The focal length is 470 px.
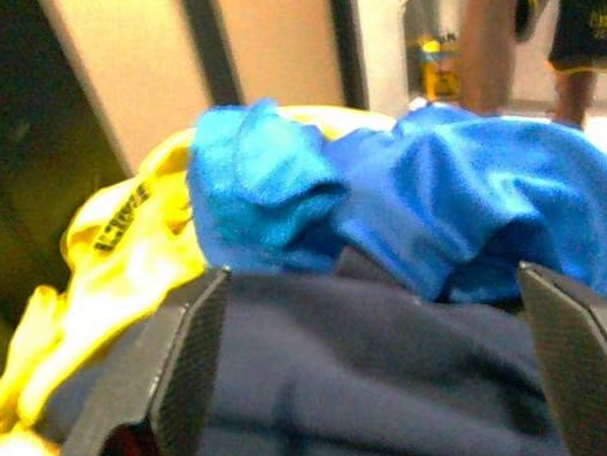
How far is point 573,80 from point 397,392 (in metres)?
1.201

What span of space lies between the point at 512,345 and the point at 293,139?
15.0 cm

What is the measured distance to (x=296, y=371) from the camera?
0.175 m

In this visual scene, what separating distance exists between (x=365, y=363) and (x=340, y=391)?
19 millimetres

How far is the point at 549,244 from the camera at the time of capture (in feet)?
0.709

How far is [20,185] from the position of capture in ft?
1.038

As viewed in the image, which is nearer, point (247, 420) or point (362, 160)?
point (247, 420)

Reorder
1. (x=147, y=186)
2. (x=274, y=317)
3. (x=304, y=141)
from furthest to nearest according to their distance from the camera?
(x=147, y=186), (x=304, y=141), (x=274, y=317)

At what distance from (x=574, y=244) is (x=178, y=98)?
672 millimetres

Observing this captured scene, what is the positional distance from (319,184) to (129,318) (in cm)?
13.4

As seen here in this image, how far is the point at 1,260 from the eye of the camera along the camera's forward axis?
1.017 ft

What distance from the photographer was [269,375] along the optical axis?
17.6cm

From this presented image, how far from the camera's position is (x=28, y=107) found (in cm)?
31.4

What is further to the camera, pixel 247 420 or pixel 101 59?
pixel 101 59

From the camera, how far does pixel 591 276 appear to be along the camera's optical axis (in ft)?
0.734

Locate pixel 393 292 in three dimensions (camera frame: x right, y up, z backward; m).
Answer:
(0.036, -0.026, -0.189)

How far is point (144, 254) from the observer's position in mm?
300

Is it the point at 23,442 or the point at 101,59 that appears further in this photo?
the point at 101,59

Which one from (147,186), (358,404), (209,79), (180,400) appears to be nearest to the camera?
(180,400)

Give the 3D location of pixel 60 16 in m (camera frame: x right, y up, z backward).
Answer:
(-0.168, 0.146, -0.325)

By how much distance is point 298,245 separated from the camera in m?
0.240

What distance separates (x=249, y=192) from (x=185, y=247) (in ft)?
0.243

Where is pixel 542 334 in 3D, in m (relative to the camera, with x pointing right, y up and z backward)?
(0.052, -0.023, -0.099)
